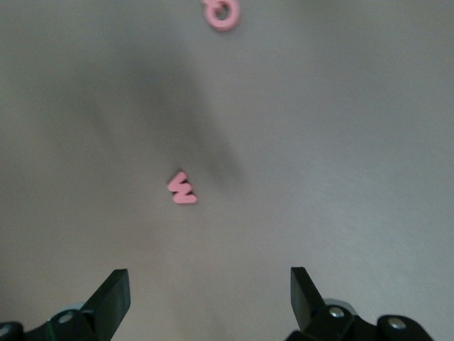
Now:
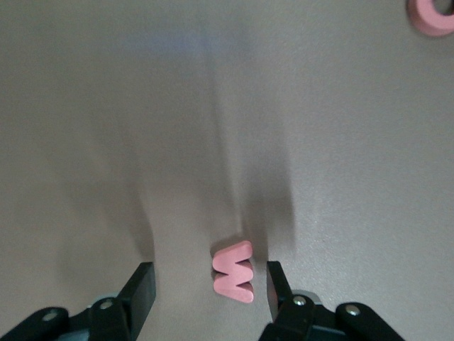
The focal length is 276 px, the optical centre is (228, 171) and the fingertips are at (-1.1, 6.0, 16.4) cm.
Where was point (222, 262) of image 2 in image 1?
[173, 186]
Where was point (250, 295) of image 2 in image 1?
[194, 198]
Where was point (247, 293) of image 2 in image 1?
[193, 197]
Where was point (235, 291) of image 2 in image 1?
[186, 198]
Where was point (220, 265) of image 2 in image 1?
[172, 188]
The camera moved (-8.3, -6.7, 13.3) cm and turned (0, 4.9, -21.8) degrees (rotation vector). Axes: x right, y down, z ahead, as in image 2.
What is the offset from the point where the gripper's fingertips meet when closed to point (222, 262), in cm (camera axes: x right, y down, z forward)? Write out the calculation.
Match in image 1: (173, 186)
Lens distortion: small
Without the rotation = (173, 186) rotated by (0, -4.9, 21.8) degrees = (147, 160)
Disparity in y = 160 − 262 = -102 px
Pixels from centre = 160 − 171 = -11 px
Depth = (focal length × move down − pixels from centre × move ahead) / disparity = (276 × (-6.7) − (-11) × 13.3) / (-102) = (-1849.2 − (-146.3)) / (-102) = -1702.9 / (-102) = 16.7 cm
Right of the camera = (x − centre x) × depth / focal length = (222 − 228) × 16.7 / 276 = -0.4 cm
Down from the camera = (y − centre y) × depth / focal length = (262 − 171) × 16.7 / 276 = 5.5 cm
Offset = (right, down, depth) − fingertips = (-0.4, 5.5, 16.7) − (-1.1, 6.0, 16.4) = (0.7, -0.5, 0.3) cm
Is that point where the fingertips would close? yes
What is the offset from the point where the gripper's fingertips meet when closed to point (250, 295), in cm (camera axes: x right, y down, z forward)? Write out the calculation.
Match in image 1: (194, 198)
Lens distortion: small
Without the rotation = (194, 198) rotated by (0, -4.9, 21.8) degrees = (163, 179)
Disparity in y = 179 − 295 = -116 px
Pixels from centre = 179 − 171 = 8 px
Depth = (focal length × move down − pixels from centre × move ahead) / disparity = (276 × (-6.7) − 8 × 13.3) / (-116) = (-1849.2 − 106.4) / (-116) = -1955.6 / (-116) = 16.9 cm
Right of the camera = (x − centre x) × depth / focal length = (250 − 228) × 16.9 / 276 = 1.3 cm
Down from the camera = (y − centre y) × depth / focal length = (295 − 171) × 16.9 / 276 = 7.6 cm
Offset = (right, down, depth) − fingertips = (1.3, 7.6, 16.9) − (-1.1, 6.0, 16.4) = (2.4, 1.6, 0.5) cm
Is that point where the fingertips would close? maybe
